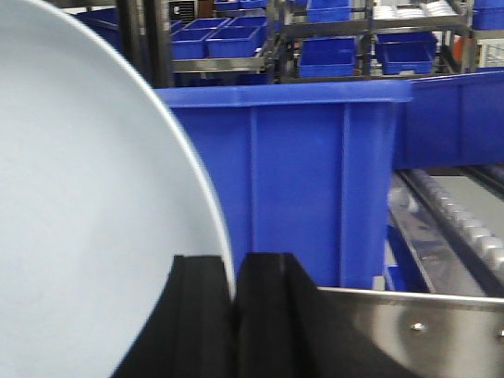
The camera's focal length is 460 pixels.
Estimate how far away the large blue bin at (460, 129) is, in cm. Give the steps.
True size ≈ 17.6 cm
Edge pixels: (457, 75), (462, 164)
Size in the image = √((462 − 457)² + (164 − 75)²) = 89 px
Distance = focal length × true size ÷ size in the image = 460 × 17.6 ÷ 89 = 91.0 cm
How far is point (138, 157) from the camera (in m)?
0.139
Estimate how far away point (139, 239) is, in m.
0.142
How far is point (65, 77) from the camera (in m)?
0.146
